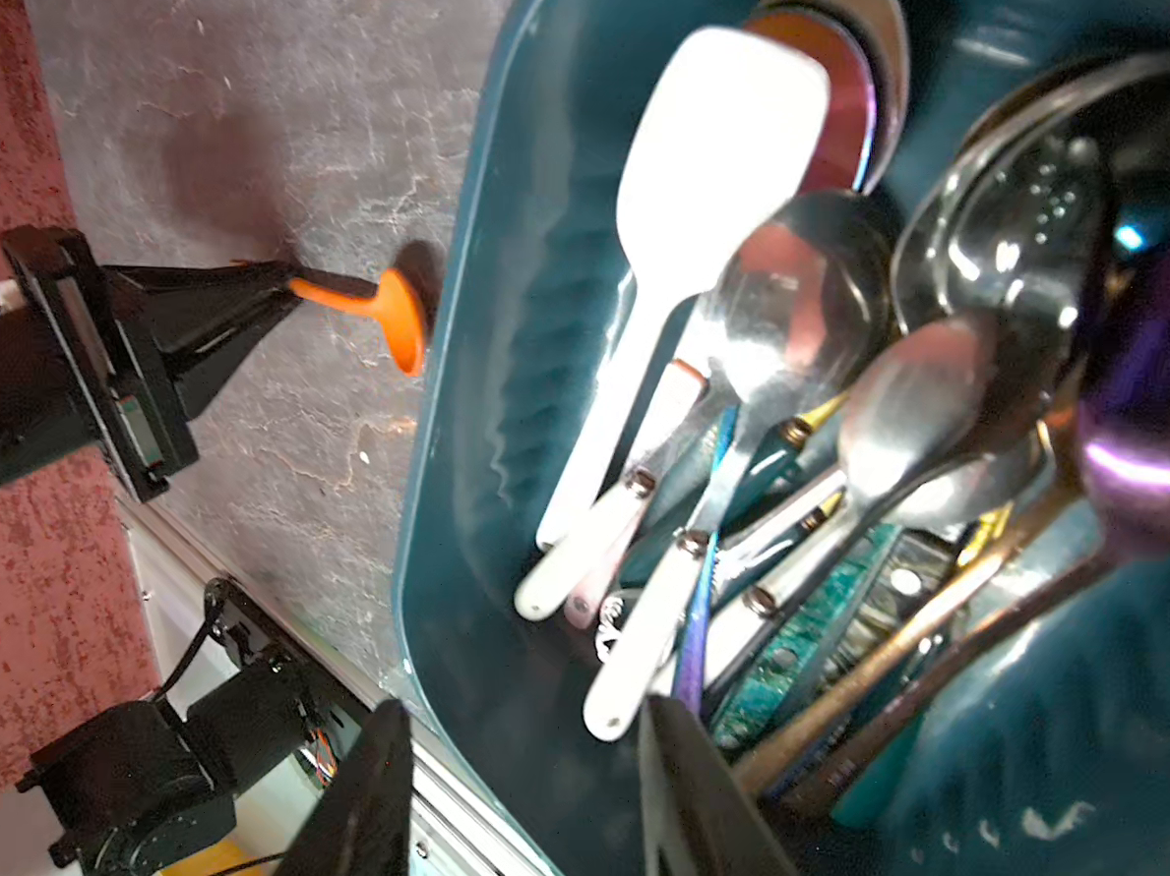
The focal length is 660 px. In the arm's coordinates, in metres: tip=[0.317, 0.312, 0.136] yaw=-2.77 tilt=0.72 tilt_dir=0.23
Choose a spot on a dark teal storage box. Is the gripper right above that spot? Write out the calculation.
Dark teal storage box: pixel (491, 401)
Going straight down, the gripper lands at: (806, 449)
Offset right in the picture ≈ -0.077 m
Offset up in the picture ≈ 0.002 m
Picture right, in the arm's axes = (cos(yaw), sin(yaw)) = (cos(-2.77), sin(-2.77)) = (-0.932, -0.363)
Picture up, in the arm's axes = (-sin(yaw), cos(yaw)) = (0.363, -0.932)
Move = offset right × picture right + offset up × picture up = -0.077 × (-0.932, -0.363) + 0.002 × (0.363, -0.932) = (0.072, 0.026) m
Goal = tip + move = (0.317, 0.312) + (0.072, 0.026) = (0.389, 0.338) m
Distance to move = √(0.072² + 0.026²) = 0.077 m
Lined up (within 0.02 m)? 0.077 ≥ 0.02, so no
